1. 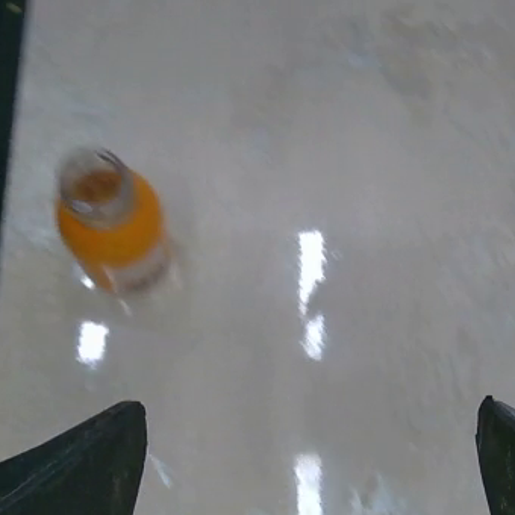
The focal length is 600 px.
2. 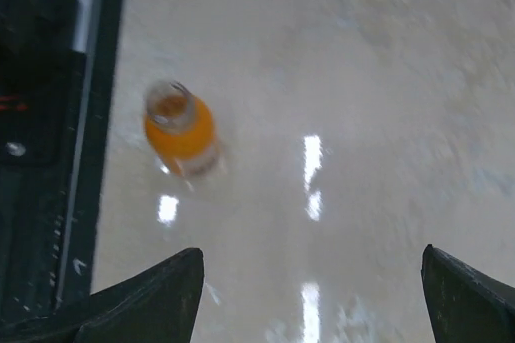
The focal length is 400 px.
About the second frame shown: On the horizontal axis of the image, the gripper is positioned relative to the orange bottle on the right.
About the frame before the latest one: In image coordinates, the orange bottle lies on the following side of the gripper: left.
